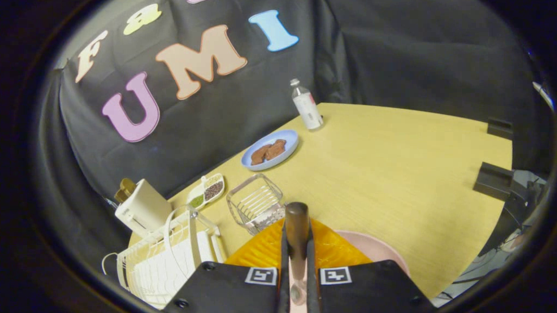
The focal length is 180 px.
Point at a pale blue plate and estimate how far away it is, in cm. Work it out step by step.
Position in the image: (286, 135)
Edge pixels: (244, 165), (298, 135)
Span in pixels = √((298 − 244)² + (165 − 135)²) = 62 px
Actual span ≈ 21.0 cm
Distance from the camera = focal length × actual span / span in pixels = 180 × 21.0 / 62 = 61.0 cm
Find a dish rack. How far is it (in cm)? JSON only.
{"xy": [256, 209], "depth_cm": 35.9}
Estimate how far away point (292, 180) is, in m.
0.412
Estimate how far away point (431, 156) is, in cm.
27.8
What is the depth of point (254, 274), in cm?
6.0
